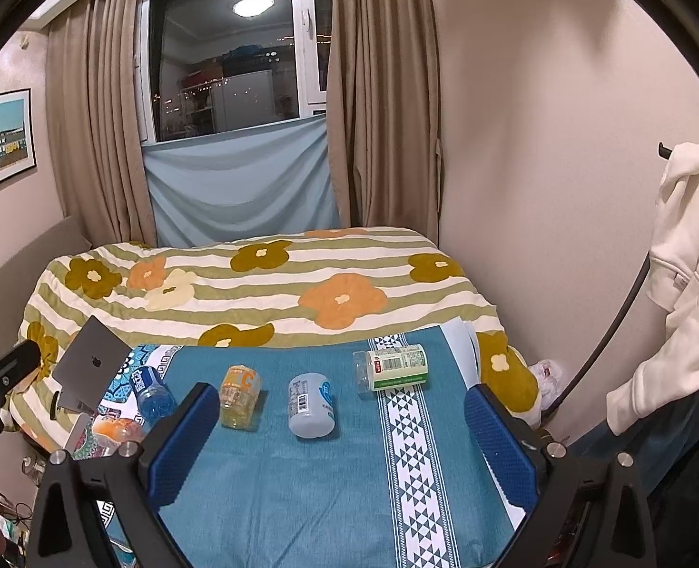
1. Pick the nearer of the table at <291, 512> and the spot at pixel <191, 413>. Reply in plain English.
The spot at pixel <191, 413> is nearer.
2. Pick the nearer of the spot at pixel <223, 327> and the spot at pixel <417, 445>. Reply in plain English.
The spot at pixel <417, 445> is nearer.
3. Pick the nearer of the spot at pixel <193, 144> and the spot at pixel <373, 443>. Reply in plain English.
The spot at pixel <373, 443> is nearer.
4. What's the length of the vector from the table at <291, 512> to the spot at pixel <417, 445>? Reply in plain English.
~19.0cm
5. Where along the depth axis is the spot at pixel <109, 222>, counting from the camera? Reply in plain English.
Depth: 121.4cm.
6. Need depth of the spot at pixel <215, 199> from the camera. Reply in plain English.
Close to 148.8cm.
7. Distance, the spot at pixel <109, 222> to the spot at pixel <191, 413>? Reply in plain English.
My estimate is 176.9cm.
